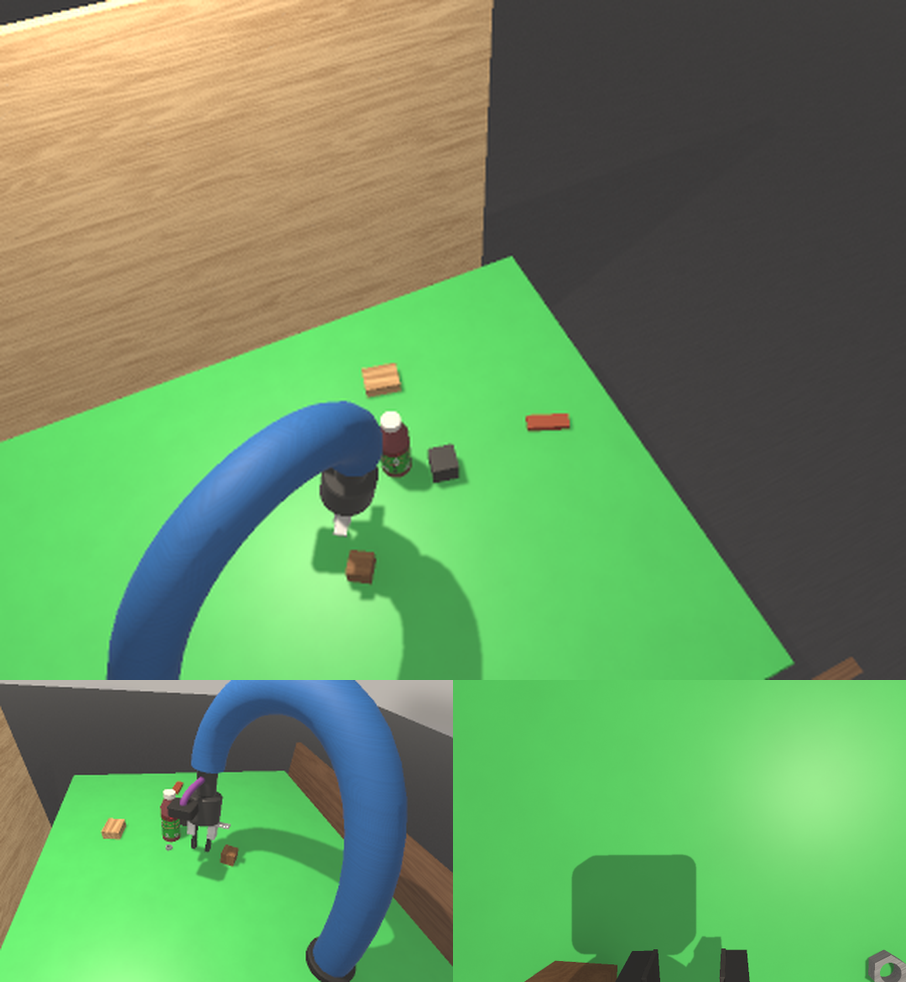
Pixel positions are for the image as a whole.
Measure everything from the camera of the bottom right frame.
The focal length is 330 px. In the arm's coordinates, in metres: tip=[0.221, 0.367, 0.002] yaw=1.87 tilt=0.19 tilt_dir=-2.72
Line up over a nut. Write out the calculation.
Nut: pixel (882, 959)
Spot straight below the gripper: (703, 933)
Error right in the image ~ 0.093 m
Error up in the image ~ -0.012 m
Image right, in the arm's axes = (cos(yaw), sin(yaw)) = (cos(1.87), sin(1.87)) = (-0.295, 0.956)
Image up, in the arm's axes = (-sin(yaw), cos(yaw)) = (-0.956, -0.295)
Move = error right * image right + error up * image up = 0.093 * (-0.295, 0.956) + (-0.012) * (-0.956, -0.295) = (-0.016, 0.092) m
Goal = tip + move = (0.221, 0.367) + (-0.016, 0.092) = (0.205, 0.459) m
Distance to move = sqrt((-0.016)**2 + 0.092**2) = 0.093 m
Lined up before moving (within 0.02 m)? 0.093 >= 0.02, so no
